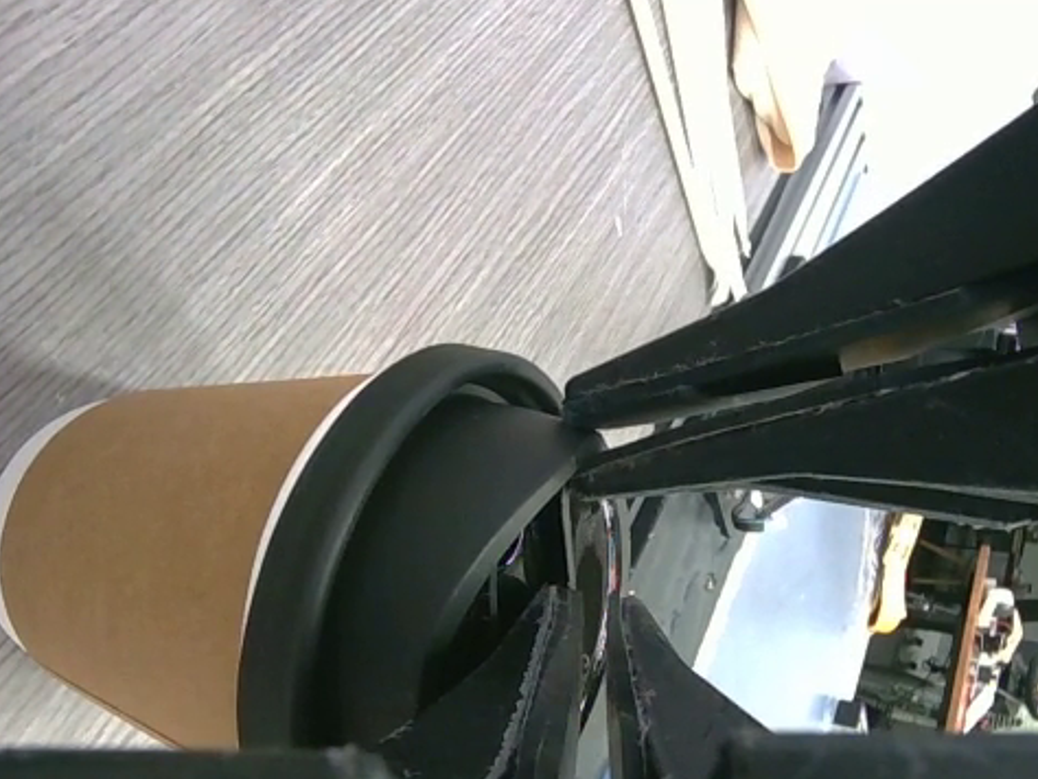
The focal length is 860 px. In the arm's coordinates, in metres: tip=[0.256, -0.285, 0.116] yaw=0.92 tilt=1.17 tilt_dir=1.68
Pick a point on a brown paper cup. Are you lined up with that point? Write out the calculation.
Brown paper cup: pixel (145, 552)
Going straight down, the gripper lands at: (190, 534)
Error right in the image ≈ -0.050 m
Error up in the image ≈ 0.014 m, after correcting for the viewing angle (in raw pixels, the point is below the landing spot)
Image right, in the arm's axes = (cos(yaw), sin(yaw)) = (cos(0.92), sin(0.92)) = (0.606, 0.796)
Image up, in the arm's axes = (-sin(yaw), cos(yaw)) = (-0.796, 0.606)
Move = error right * image right + error up * image up = -0.050 * (0.606, 0.796) + 0.014 * (-0.796, 0.606) = (-0.041, -0.031) m
New position = tip + move = (0.256, -0.285) + (-0.041, -0.031) = (0.215, -0.316) m
Distance to move = sqrt((-0.041)^2 + (-0.031)^2) = 0.051 m
Lined up (within 0.02 m)? 0.051 >= 0.02, so no
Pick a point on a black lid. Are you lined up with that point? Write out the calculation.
Black lid: pixel (395, 539)
Going straight down, the gripper lands at: (190, 534)
Error right in the image ≈ -0.042 m, after correcting for the viewing angle (in raw pixels, the point is right of the landing spot)
Error up in the image ≈ 0.020 m
Image right, in the arm's axes = (cos(yaw), sin(yaw)) = (cos(0.92), sin(0.92)) = (0.606, 0.796)
Image up, in the arm's axes = (-sin(yaw), cos(yaw)) = (-0.796, 0.606)
Move = error right * image right + error up * image up = -0.042 * (0.606, 0.796) + 0.020 * (-0.796, 0.606) = (-0.041, -0.021) m
New position = tip + move = (0.256, -0.285) + (-0.041, -0.021) = (0.215, -0.306) m
Distance to move = sqrt((-0.041)^2 + (-0.021)^2) = 0.046 m
Lined up (within 0.02 m)? 0.046 >= 0.02, so no
